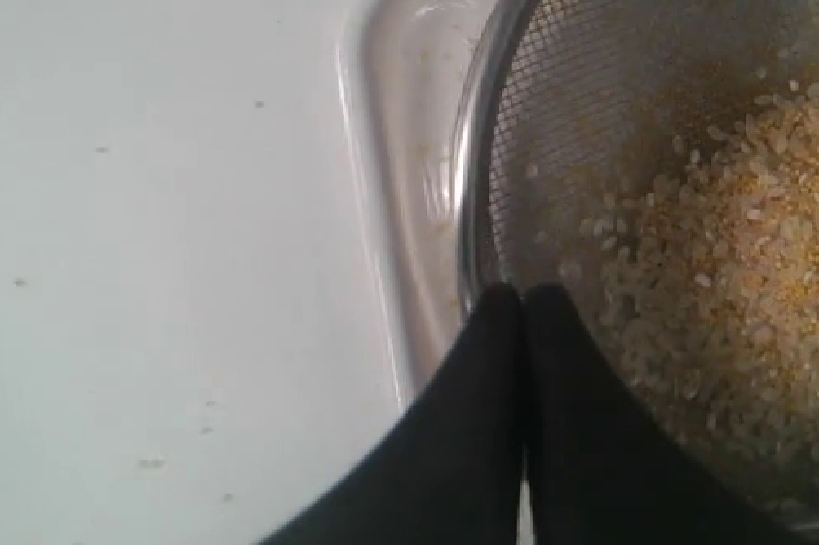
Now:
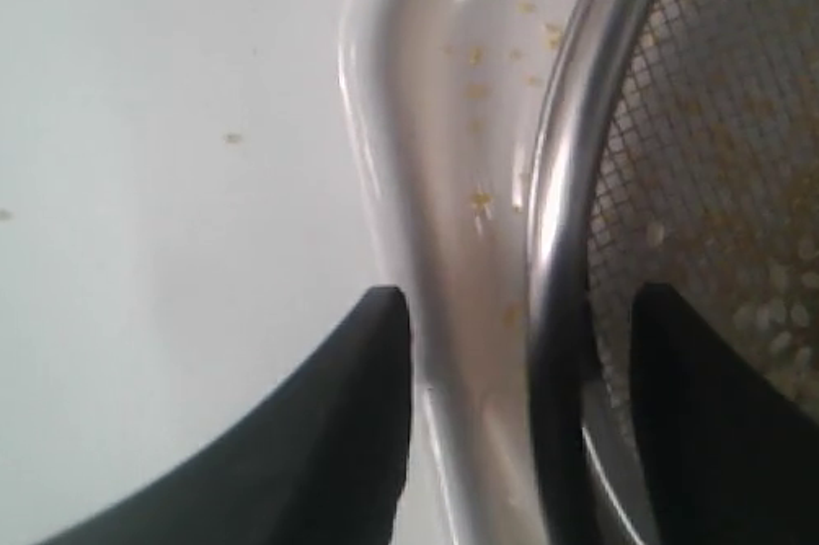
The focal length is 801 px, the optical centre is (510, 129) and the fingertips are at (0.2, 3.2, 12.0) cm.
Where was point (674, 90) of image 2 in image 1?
[547, 80]
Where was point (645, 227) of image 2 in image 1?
[526, 165]
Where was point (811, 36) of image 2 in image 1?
[635, 55]
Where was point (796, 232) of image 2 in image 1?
[621, 174]
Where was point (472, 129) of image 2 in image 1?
[418, 106]
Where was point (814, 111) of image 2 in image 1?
[637, 102]
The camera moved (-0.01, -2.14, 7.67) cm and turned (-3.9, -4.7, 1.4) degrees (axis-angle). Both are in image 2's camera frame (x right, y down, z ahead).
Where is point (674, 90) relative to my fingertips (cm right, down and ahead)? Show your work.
Same point in image 1: (547, 80)
Lens distortion: small
With the camera's turn undone = (547, 80) rotated by (3.9, 4.7, -1.4) degrees = (612, 23)
Parallax in y = 23 - 90 = -67 px
Pixels from centre = 23 - 129 = -106 px
Depth = (focal length * move down - pixels from centre * move ahead) / parallax = (801 * (-2.14) - (-106) * 7.67) / (-67) = (-1714.14 - (-813.02)) / (-67) = -901.12 / (-67) = 13.4 cm
Right of the camera = (x - centre x) * depth / focal length = (674 - 510) * 13.4 / 801 = 2.7 cm
Down from the camera = (y - centre y) * depth / focal length = (90 - 129) * 13.4 / 801 = -0.7 cm
Offset = (right, down, depth) - fingertips = (2.7, -0.7, 13.4) - (0.2, 3.2, 12.0) = (2.5, -3.9, 1.4) cm
Between the fingers? no
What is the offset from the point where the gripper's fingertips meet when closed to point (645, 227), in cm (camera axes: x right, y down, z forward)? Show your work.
Same point in image 1: (526, 165)
Lens distortion: small
With the camera's turn undone = (526, 165) rotated by (3.9, 4.7, -1.4) degrees = (592, 109)
Parallax in y = 109 - 227 = -118 px
Pixels from centre = 109 - 129 = -20 px
Depth = (focal length * move down - pixels from centre * move ahead) / parallax = (801 * (-2.14) - (-20) * 7.67) / (-118) = (-1714.14 - (-153.4)) / (-118) = -1560.74 / (-118) = 13.2 cm
Right of the camera = (x - centre x) * depth / focal length = (645 - 510) * 13.2 / 801 = 2.2 cm
Down from the camera = (y - centre y) * depth / focal length = (227 - 129) * 13.2 / 801 = 1.6 cm
Offset = (right, down, depth) - fingertips = (2.2, 1.6, 13.2) - (0.2, 3.2, 12.0) = (2.0, -1.6, 1.2) cm
Between the fingers? no
